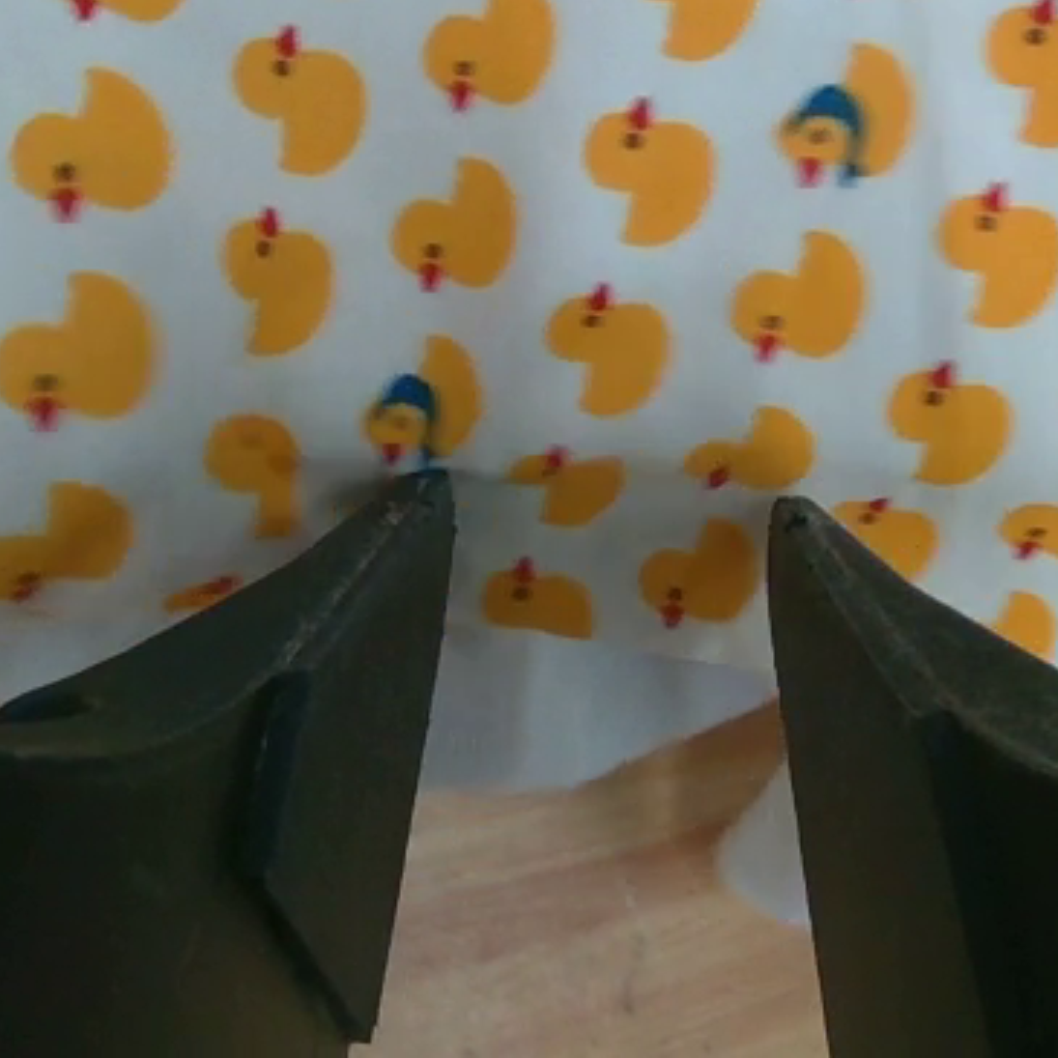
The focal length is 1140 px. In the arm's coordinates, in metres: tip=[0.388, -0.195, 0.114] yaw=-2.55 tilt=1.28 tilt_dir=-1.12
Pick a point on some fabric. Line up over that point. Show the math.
Fabric: at (621, 189)
Spot straight below the gripper: (603, 513)
Error right in the picture: about -0.009 m
Error up in the picture: about 0.035 m
Picture right, in the arm's axes = (cos(yaw), sin(yaw)) = (cos(-2.55), sin(-2.55)) = (-0.830, -0.558)
Picture up, in the arm's axes = (-sin(yaw), cos(yaw)) = (0.558, -0.830)
Move = error right * picture right + error up * picture up = -0.009 * (-0.830, -0.558) + 0.035 * (0.558, -0.830) = (0.027, -0.024) m
Target = tip + move = (0.388, -0.195) + (0.027, -0.024) = (0.415, -0.219) m
Length of the move = sqrt(0.027^2 + (-0.024)^2) = 0.036 m
Lined up before the move (within 0.02 m)? 0.036 >= 0.02, so no
